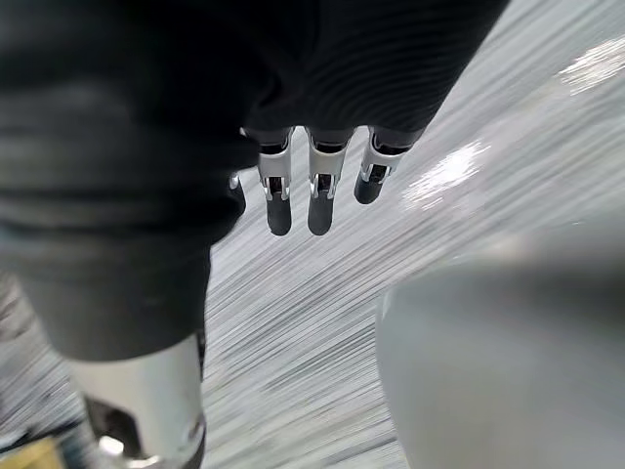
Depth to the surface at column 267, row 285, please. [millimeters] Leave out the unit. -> 657
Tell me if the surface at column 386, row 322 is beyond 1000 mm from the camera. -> no
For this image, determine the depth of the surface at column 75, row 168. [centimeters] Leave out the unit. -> 4.0
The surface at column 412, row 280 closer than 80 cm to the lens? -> yes
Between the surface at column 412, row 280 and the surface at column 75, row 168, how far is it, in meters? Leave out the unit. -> 0.538
